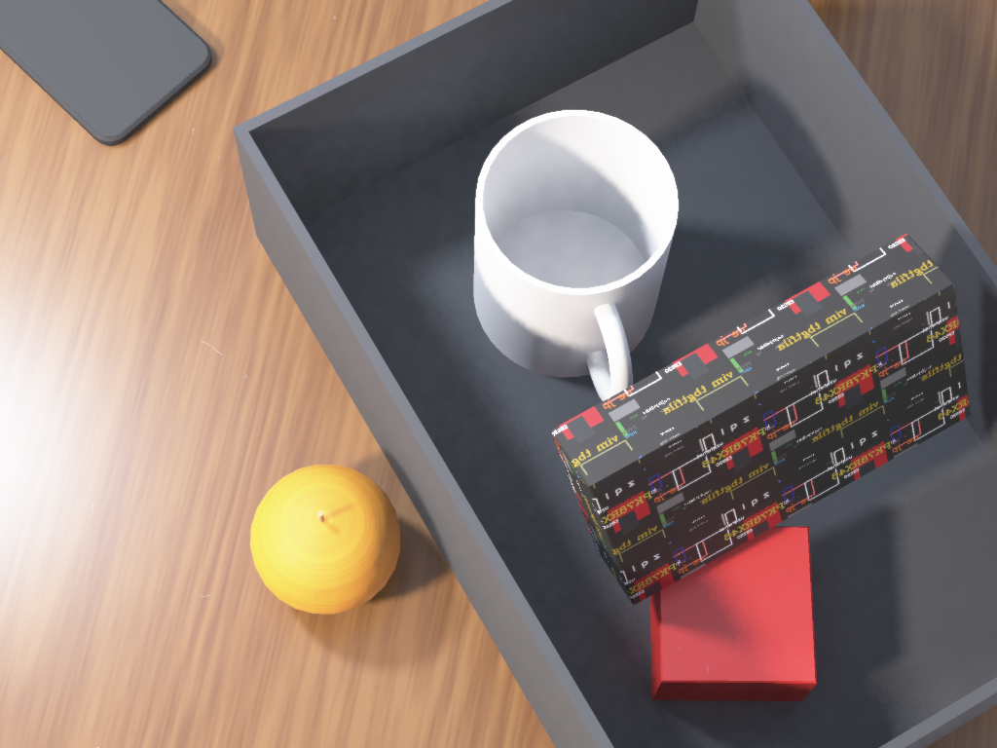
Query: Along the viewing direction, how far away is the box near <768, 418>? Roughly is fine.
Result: approximately 87 cm
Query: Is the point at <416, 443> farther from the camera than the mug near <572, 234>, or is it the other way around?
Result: the mug near <572, 234>
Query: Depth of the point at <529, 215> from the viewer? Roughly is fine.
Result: approximately 103 cm
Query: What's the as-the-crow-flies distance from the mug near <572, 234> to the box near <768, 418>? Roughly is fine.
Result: approximately 20 cm
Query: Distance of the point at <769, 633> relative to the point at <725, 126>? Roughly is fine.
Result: approximately 28 cm
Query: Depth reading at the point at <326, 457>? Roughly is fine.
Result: approximately 100 cm
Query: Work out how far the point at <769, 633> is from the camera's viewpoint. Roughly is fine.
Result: approximately 93 cm
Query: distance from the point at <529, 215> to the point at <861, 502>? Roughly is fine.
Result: approximately 22 cm
